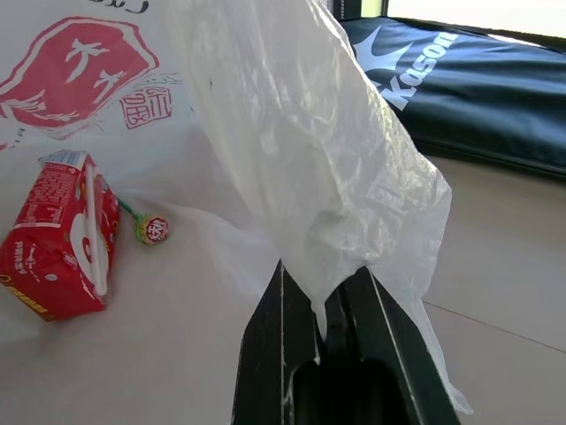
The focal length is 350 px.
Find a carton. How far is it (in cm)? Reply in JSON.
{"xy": [58, 235], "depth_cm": 19.8}
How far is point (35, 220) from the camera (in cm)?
19.9
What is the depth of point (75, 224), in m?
0.22
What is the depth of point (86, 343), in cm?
22.1
